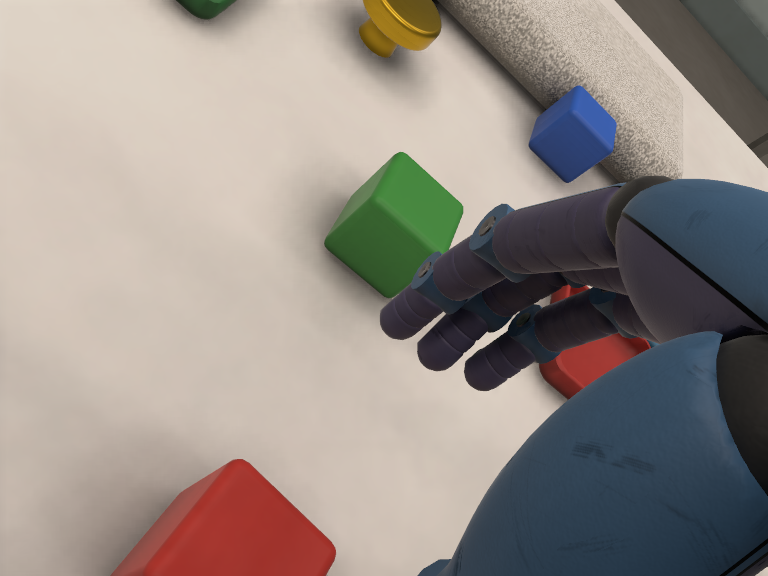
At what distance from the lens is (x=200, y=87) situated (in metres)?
0.365

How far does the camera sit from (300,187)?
376mm

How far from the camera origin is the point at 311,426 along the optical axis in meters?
0.310

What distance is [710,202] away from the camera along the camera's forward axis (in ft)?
0.349

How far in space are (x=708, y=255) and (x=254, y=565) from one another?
0.170m

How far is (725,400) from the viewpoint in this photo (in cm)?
8.0

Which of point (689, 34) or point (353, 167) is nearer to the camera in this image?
point (353, 167)

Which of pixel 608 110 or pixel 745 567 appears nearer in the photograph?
pixel 745 567

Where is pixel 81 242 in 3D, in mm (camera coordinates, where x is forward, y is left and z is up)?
(282, 125, 19)

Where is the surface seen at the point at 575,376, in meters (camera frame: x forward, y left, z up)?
(0.447, -0.125, -0.058)

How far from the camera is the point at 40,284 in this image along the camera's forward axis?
0.866ft

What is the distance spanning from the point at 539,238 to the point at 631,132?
0.489 m

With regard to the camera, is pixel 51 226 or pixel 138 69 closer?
pixel 51 226

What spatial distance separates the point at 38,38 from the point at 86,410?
179 millimetres

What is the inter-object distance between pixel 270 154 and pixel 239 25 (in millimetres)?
93

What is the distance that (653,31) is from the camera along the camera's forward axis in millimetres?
4097

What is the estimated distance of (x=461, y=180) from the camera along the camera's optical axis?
1.569ft

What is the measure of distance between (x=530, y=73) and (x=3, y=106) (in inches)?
16.57

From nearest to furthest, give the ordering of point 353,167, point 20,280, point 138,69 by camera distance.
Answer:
point 20,280, point 138,69, point 353,167

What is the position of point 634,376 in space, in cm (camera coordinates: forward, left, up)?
(8.7, -3.2, -1.1)

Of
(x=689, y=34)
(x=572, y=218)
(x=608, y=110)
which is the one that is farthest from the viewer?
(x=689, y=34)

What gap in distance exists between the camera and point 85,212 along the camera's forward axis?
0.950 feet

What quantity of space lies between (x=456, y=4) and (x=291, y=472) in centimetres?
42.4
